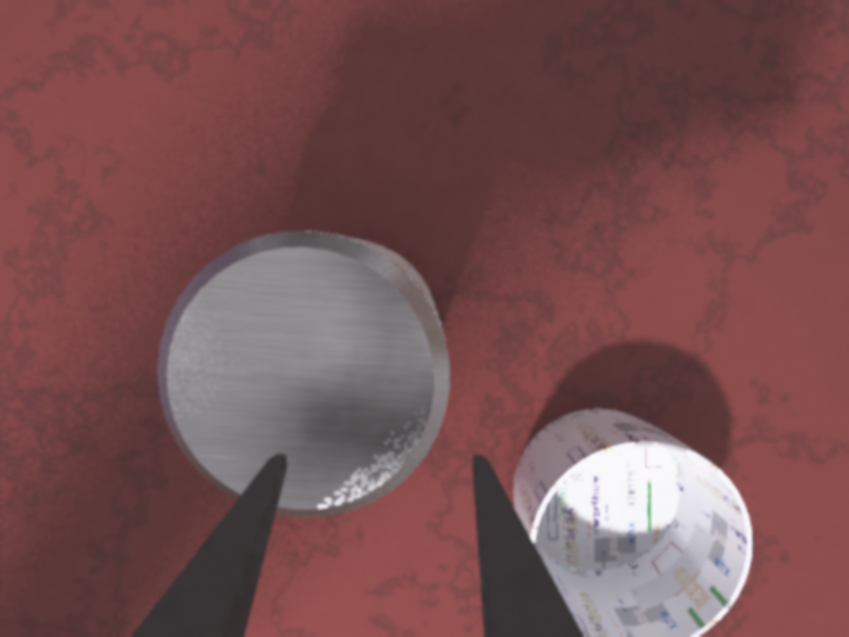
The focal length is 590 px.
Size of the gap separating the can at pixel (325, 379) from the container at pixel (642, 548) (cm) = 5.4
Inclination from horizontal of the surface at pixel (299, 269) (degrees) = 0
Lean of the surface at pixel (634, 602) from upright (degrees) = 3
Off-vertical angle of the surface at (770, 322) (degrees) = 90
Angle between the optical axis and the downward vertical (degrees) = 6
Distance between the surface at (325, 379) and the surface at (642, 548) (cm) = 19.0
